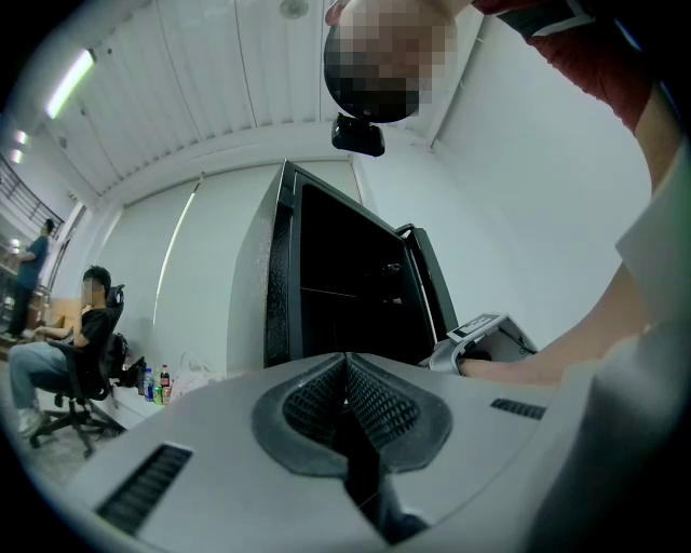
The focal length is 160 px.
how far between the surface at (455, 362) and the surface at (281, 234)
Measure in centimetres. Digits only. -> 24.3
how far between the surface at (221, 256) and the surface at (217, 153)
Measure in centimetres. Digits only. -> 143.2
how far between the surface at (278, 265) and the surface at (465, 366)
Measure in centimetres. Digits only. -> 23.3
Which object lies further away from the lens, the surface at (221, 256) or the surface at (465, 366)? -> surface at (221, 256)
